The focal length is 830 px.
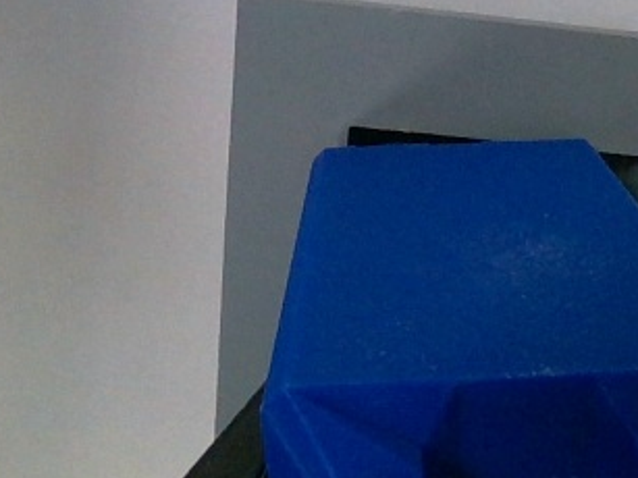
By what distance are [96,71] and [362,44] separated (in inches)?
4.28

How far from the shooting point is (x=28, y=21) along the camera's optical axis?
0.22 m

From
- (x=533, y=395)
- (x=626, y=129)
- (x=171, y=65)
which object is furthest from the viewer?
(x=171, y=65)

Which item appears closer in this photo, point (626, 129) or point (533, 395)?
point (533, 395)

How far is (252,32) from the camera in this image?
136 millimetres

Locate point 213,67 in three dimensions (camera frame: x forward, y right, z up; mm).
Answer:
(219, -27, 45)

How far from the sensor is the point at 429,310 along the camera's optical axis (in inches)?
3.07

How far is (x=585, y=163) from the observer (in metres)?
0.11

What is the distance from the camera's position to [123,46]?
0.719ft

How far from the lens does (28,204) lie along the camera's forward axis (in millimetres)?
230

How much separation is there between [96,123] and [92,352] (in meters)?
0.06

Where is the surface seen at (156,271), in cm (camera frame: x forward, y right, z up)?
(23.3, -4.4, -0.9)

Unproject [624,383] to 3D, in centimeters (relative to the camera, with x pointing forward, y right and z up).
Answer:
(6.6, 2.5, -1.2)

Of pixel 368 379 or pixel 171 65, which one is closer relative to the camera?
pixel 368 379

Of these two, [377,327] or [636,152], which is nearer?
[377,327]

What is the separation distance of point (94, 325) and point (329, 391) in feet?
0.59

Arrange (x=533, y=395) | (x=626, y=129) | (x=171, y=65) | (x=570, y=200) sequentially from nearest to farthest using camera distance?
(x=533, y=395) < (x=570, y=200) < (x=626, y=129) < (x=171, y=65)

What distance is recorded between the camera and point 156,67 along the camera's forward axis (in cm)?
22.0

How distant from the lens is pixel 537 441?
0.221 ft

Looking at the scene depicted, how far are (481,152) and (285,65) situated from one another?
0.127 ft

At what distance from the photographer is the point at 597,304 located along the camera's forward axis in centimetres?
7.6

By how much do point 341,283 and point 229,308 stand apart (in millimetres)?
69

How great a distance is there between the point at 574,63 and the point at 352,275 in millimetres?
69
